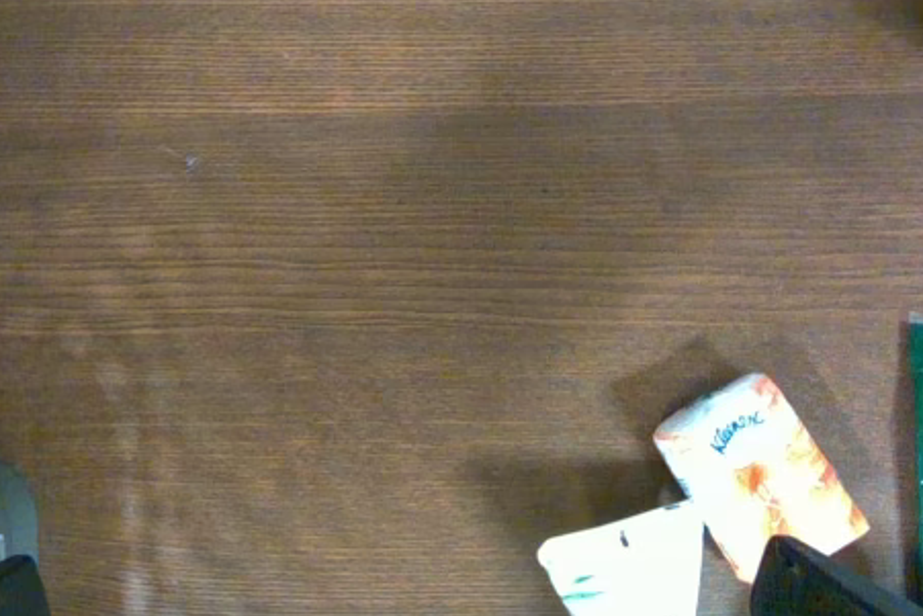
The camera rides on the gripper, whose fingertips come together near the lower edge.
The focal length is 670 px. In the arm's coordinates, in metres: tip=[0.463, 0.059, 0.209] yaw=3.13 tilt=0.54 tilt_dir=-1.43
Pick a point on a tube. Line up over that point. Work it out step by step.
Tube: pixel (621, 567)
Where the gripper would land: (421, 465)
Gap right in the picture ≈ 0.080 m
Gap up in the picture ≈ -0.036 m
Picture right, in the arm's axes = (cos(yaw), sin(yaw)) = (cos(3.13), sin(3.13)) = (-1.000, 0.012)
Picture up, in the arm's axes = (-sin(yaw), cos(yaw)) = (-0.012, -1.000)
Move = gap right · picture right + gap up · picture up = 0.080 · (-1.000, 0.012) + (-0.036) · (-0.012, -1.000) = (-0.080, 0.037) m
Goal = tip + move = (0.463, 0.059) + (-0.080, 0.037) = (0.383, 0.096) m
Distance to move = √((-0.080)² + 0.037²) = 0.088 m
Lined up before moving (within 0.02 m)? 0.088 ≥ 0.02, so no
